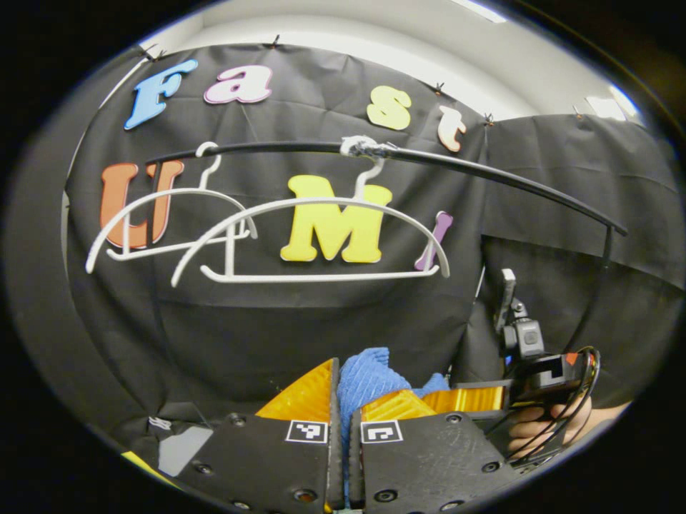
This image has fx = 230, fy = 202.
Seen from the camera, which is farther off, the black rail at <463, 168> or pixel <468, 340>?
pixel <468, 340>

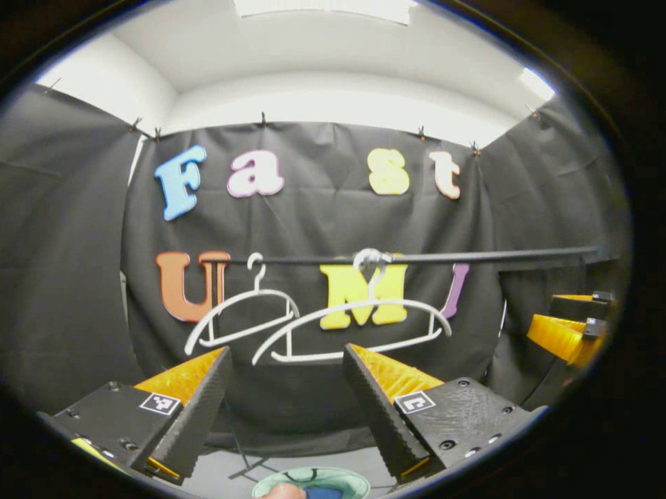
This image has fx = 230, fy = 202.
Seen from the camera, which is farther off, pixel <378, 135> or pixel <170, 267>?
pixel <378, 135>

